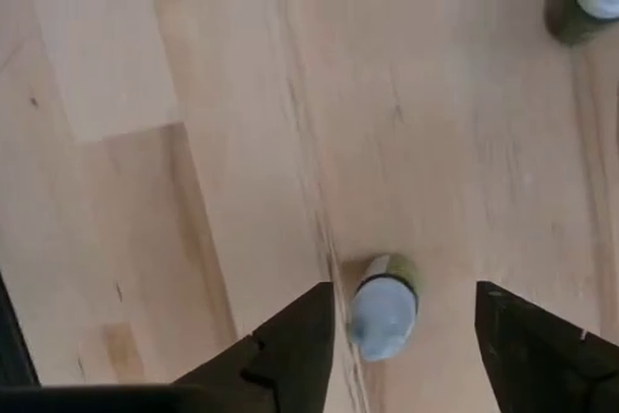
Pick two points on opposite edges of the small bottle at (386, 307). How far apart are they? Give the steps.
Real size ≈ 1.8 cm
Edge pixels: (352, 307), (417, 307)
Size in pixels = 417 − 352 = 65 px
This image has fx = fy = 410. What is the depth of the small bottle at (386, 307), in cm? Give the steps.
Depth = focal length × real size / size in pixels = 410 × 1.8 / 65 = 11.4 cm
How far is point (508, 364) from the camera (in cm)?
8.4
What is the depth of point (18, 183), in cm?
15.7
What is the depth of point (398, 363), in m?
0.147
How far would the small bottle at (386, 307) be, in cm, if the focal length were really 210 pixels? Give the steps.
Depth = focal length × real size / size in pixels = 210 × 1.8 / 65 = 5.8 cm
